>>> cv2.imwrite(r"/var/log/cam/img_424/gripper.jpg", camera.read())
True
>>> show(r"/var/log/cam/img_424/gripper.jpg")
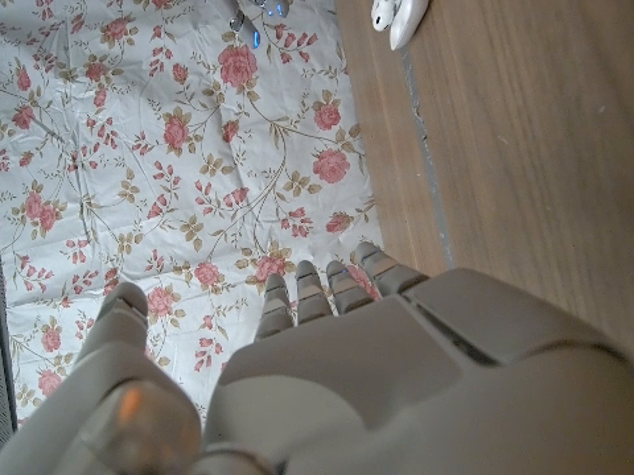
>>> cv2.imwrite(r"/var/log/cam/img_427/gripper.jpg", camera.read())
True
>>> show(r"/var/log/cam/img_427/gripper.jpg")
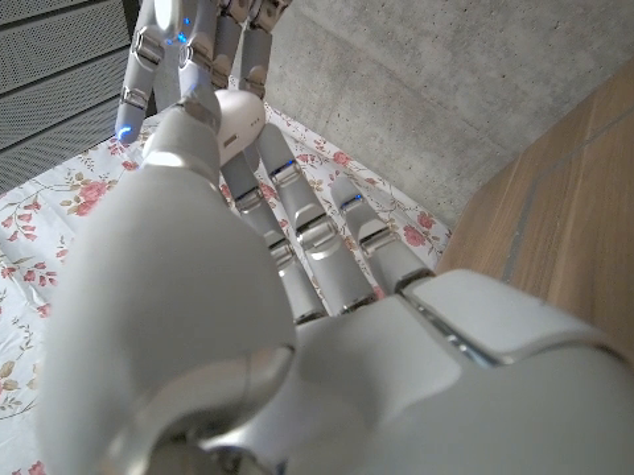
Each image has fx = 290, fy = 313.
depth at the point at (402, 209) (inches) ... 36.6
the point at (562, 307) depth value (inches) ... 14.0
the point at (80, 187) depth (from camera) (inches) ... 24.4
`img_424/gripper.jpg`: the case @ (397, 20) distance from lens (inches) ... 9.3
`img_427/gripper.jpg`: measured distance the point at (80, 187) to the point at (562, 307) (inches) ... 34.5
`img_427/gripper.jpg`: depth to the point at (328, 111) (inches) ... 40.4
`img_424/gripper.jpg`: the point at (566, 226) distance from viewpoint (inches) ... 5.9
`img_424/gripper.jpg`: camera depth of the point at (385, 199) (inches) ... 18.4
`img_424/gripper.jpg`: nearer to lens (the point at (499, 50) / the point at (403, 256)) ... point at (499, 50)
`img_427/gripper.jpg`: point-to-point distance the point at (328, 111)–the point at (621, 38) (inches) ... 25.5
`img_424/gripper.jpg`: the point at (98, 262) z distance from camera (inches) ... 23.0
